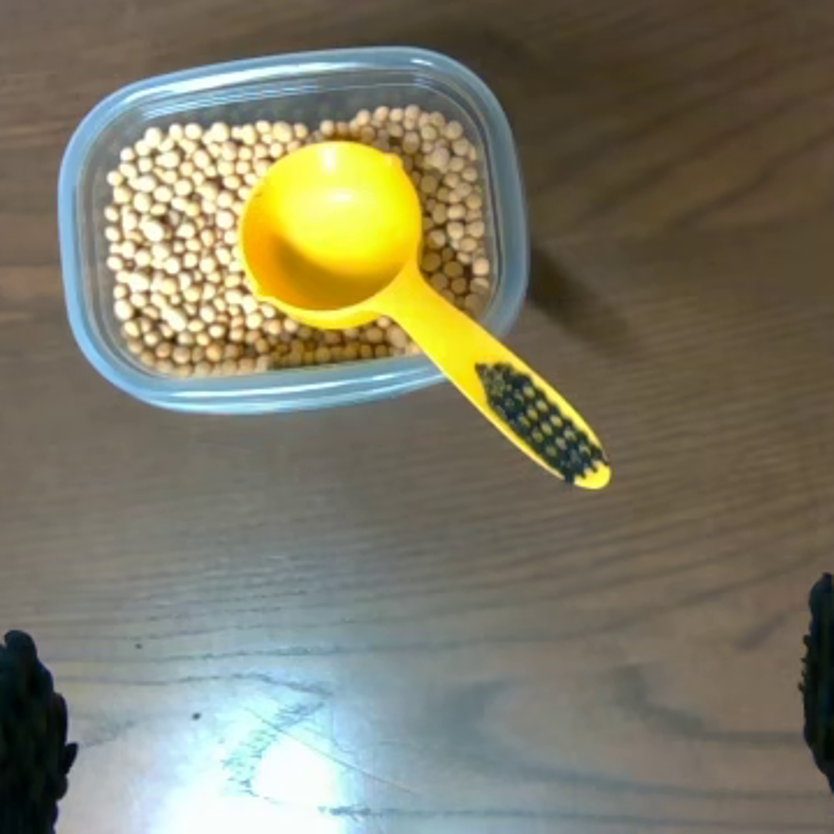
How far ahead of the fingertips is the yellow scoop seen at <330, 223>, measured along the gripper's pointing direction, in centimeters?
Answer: 20.0 cm along the approach axis.
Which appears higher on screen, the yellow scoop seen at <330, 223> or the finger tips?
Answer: The yellow scoop seen at <330, 223> is higher in the shot.
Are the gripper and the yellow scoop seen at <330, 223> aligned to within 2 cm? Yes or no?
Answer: No.
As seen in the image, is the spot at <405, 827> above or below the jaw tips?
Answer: The spot at <405, 827> appears below the jaw tips in the image.
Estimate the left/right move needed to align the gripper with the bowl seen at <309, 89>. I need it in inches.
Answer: Close to 1.4 in to the left.
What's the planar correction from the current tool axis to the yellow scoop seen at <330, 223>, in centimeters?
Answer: Move the gripper 2.7 cm to the left and 2.1 cm up.
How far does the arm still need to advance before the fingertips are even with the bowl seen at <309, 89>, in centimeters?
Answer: Estimated 21.7 cm.
